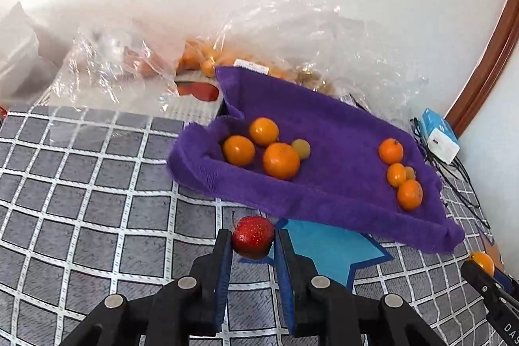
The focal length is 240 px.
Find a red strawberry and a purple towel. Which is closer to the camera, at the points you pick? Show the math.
Red strawberry: pixel (252, 236), depth ~ 11.2 cm
Purple towel: pixel (340, 186), depth ~ 27.6 cm
Depths: 11.2 < 27.6
Answer: red strawberry
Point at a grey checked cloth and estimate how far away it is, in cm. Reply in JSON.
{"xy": [77, 222], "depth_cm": 16.5}
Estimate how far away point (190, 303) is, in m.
0.070
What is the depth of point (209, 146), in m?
0.208
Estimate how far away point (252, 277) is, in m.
0.183
